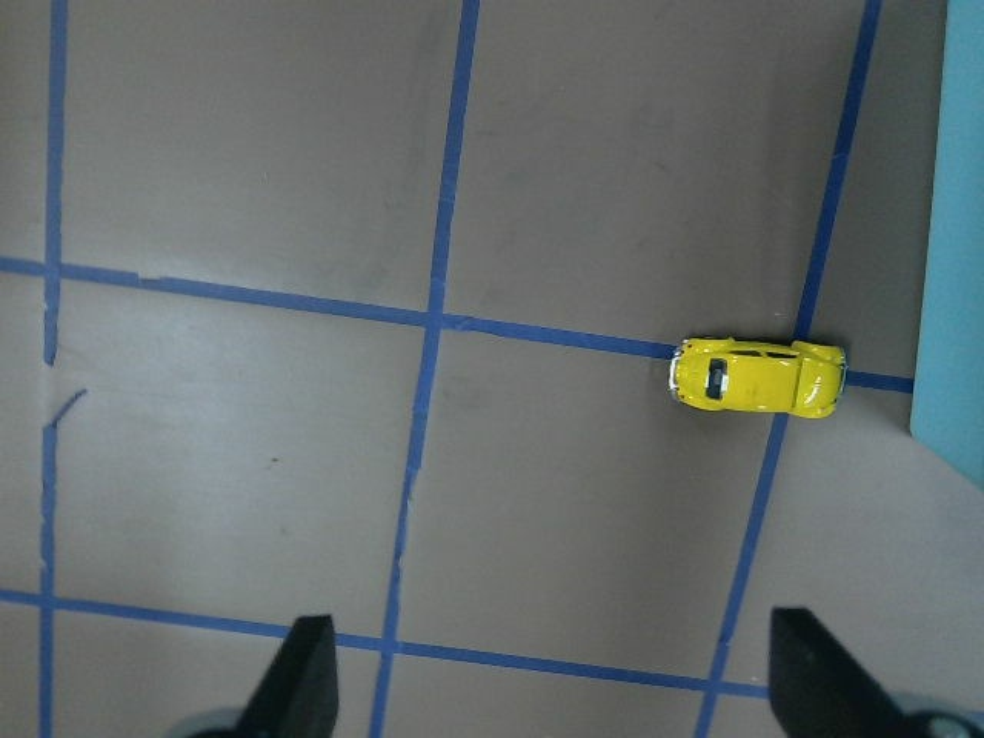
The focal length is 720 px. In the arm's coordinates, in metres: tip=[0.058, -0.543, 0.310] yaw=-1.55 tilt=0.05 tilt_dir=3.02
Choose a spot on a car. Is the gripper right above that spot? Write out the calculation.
Car: pixel (715, 372)
Going straight down, the gripper lands at: (517, 380)
Error right in the image ~ 0.122 m
Error up in the image ~ 0.006 m
Image right, in the arm's axes = (cos(yaw), sin(yaw)) = (cos(-1.55), sin(-1.55)) = (0.021, -1.000)
Image up, in the arm's axes = (-sin(yaw), cos(yaw)) = (1.000, 0.021)
Move = error right * image right + error up * image up = 0.122 * (0.021, -1.000) + 0.006 * (1.000, 0.021) = (0.009, -0.122) m
Target = tip + move = (0.058, -0.543) + (0.009, -0.122) = (0.067, -0.665) m
Distance to move = sqrt(0.009**2 + (-0.122)**2) = 0.122 m
Lined up (within 0.02 m)? 0.122 >= 0.02, so no
